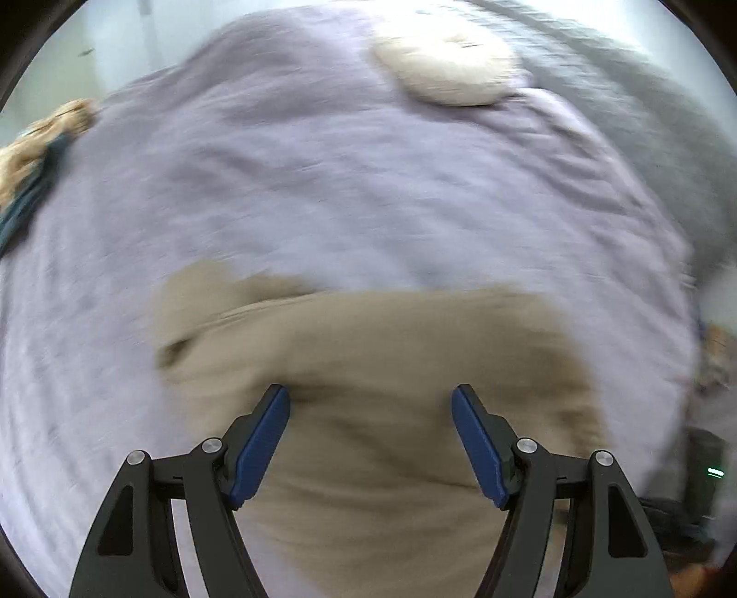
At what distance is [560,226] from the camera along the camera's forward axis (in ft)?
1.329

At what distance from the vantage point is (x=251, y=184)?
35.1 cm

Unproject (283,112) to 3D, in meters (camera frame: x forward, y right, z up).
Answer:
(0.411, -0.161, 0.371)

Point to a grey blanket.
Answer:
(645, 114)

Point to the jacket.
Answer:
[368, 369]

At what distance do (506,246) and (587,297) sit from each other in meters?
0.166

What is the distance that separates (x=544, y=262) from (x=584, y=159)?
1.117ft

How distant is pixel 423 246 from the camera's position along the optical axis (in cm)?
34.2

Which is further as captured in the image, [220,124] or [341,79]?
[341,79]

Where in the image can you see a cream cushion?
(447, 64)

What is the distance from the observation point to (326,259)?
32.3 cm

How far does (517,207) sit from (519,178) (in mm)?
92

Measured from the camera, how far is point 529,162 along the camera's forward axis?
451 millimetres

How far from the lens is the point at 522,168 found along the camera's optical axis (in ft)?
1.470

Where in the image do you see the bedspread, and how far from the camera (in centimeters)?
(323,184), 36.6 centimeters

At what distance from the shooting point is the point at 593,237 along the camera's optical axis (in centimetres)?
39.9

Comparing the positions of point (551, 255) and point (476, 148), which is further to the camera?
point (476, 148)

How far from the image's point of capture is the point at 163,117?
14.85 inches

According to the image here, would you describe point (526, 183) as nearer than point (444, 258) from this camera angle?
No

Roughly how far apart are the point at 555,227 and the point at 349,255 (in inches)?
14.26

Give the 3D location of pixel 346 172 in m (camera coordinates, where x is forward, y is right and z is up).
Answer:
(0.379, -0.035, 0.207)
